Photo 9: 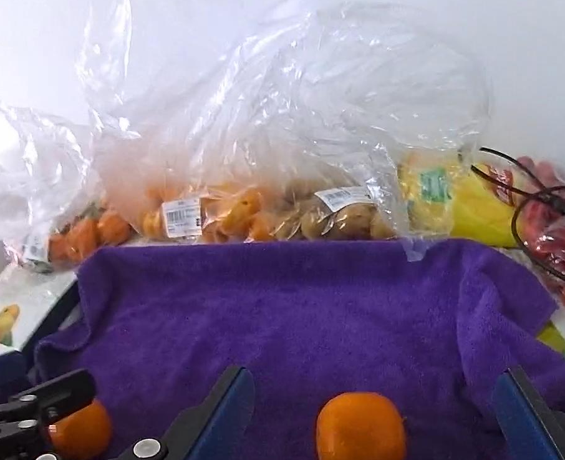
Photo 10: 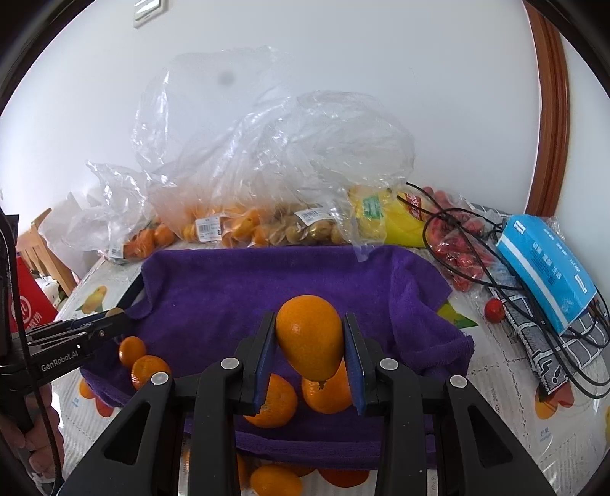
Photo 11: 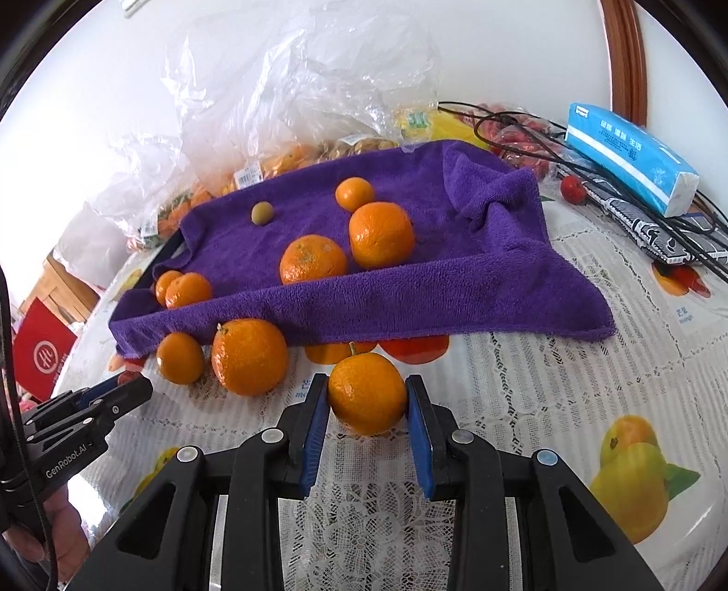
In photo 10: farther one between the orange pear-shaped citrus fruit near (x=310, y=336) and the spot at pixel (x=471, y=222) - the spot at pixel (x=471, y=222)
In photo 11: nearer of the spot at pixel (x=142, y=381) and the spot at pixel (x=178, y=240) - the spot at pixel (x=142, y=381)
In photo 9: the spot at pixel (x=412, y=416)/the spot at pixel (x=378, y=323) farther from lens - the spot at pixel (x=378, y=323)
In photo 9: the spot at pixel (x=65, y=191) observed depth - 295 millimetres
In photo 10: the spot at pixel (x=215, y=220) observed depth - 330 millimetres
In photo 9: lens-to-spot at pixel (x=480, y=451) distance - 146 millimetres
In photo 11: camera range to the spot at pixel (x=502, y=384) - 117 millimetres
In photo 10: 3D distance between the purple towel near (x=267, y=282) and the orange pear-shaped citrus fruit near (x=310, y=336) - 178 millimetres
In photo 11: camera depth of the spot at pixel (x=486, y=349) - 132 millimetres
